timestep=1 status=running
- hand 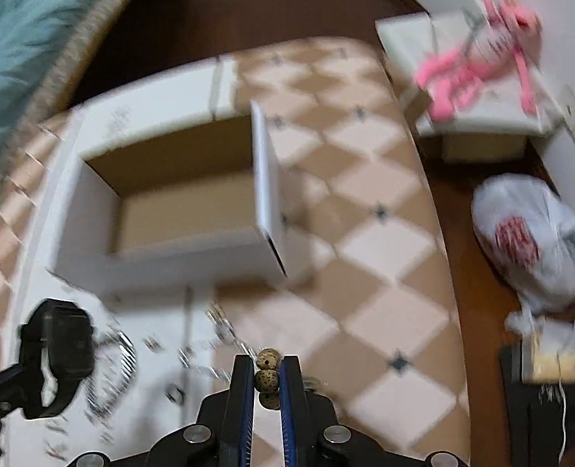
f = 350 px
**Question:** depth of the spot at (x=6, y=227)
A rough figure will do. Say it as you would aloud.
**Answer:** Three hundred seventy millimetres

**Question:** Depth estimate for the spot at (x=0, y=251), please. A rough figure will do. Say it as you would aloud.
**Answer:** Three hundred fifty-one millimetres

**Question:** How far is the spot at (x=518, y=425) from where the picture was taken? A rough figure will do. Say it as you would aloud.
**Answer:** Four hundred ninety-one millimetres

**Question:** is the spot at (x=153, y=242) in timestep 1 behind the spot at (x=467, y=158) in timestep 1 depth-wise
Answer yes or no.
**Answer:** No

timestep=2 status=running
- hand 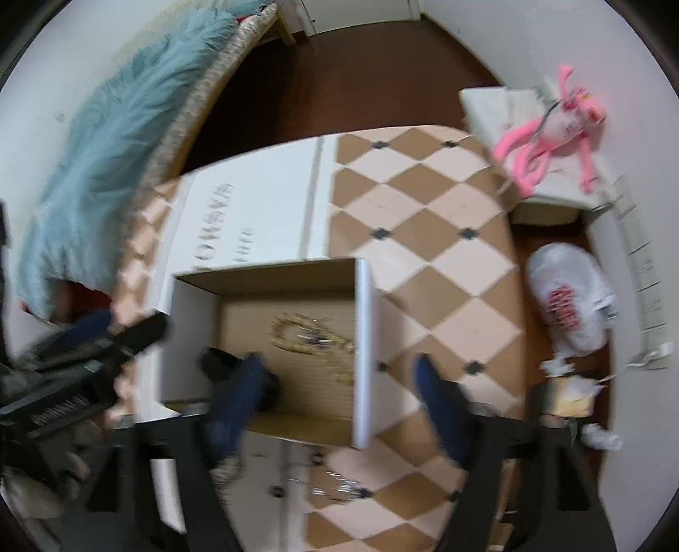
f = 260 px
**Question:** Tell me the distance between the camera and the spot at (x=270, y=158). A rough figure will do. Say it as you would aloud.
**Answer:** Three hundred thirteen millimetres

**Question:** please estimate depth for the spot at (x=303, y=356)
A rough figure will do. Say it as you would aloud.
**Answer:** Two hundred twenty-seven millimetres

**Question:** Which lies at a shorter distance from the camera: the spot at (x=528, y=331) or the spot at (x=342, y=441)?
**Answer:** The spot at (x=342, y=441)

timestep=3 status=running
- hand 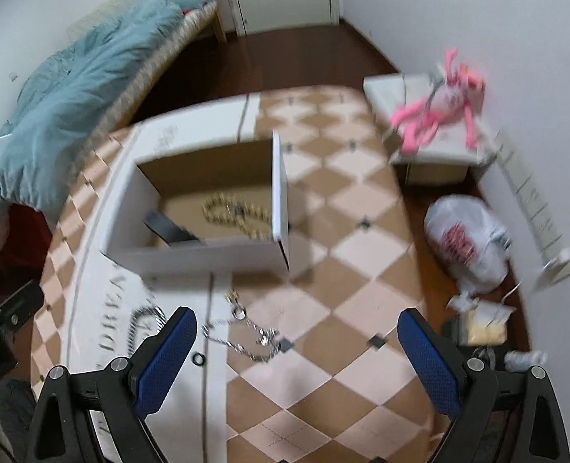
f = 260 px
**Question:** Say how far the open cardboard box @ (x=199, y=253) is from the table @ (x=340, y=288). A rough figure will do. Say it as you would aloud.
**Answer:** One hundred thirty-one millimetres

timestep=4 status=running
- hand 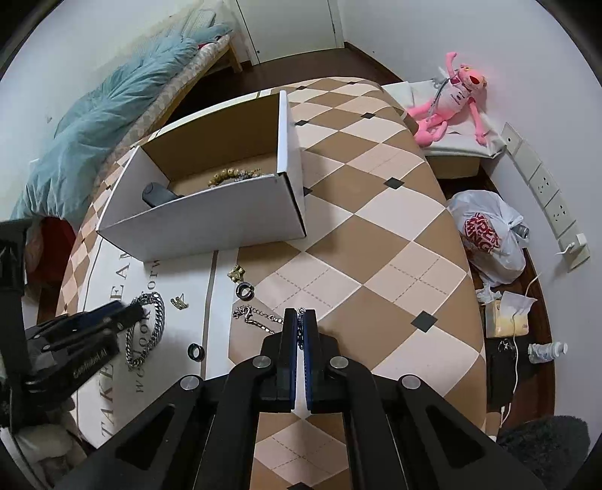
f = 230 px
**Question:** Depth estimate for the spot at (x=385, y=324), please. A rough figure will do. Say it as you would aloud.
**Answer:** One hundred forty-one millimetres

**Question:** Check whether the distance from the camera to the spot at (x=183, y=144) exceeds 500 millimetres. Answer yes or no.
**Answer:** No

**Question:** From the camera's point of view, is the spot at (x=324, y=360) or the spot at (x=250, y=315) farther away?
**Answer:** The spot at (x=250, y=315)

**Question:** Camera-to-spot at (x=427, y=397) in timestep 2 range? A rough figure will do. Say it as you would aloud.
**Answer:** Ninety-six millimetres

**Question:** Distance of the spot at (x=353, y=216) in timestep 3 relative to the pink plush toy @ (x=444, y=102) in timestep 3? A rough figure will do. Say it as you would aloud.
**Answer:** Six hundred fifty-four millimetres

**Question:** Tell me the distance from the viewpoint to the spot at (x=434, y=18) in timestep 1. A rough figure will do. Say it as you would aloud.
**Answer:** Seven hundred seventy millimetres

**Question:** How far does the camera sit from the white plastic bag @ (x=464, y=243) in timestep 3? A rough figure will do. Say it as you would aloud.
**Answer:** Four hundred ninety-four millimetres

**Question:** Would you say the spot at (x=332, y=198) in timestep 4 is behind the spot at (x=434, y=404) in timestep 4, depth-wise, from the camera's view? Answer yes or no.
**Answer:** Yes

